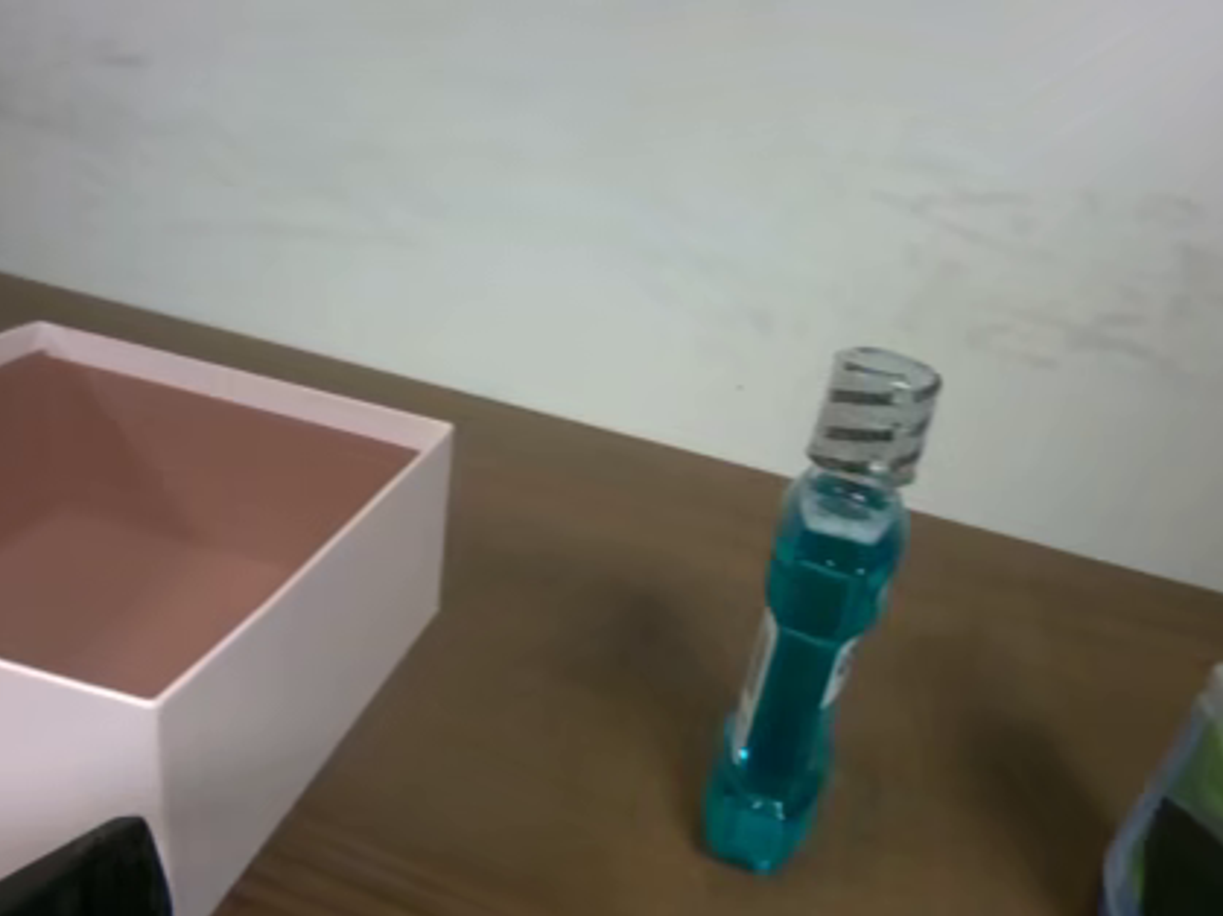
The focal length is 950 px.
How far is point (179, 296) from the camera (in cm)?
69.5
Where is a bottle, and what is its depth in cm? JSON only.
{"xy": [842, 535], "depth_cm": 26.5}
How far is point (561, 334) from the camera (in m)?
0.630
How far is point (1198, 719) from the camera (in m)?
0.296
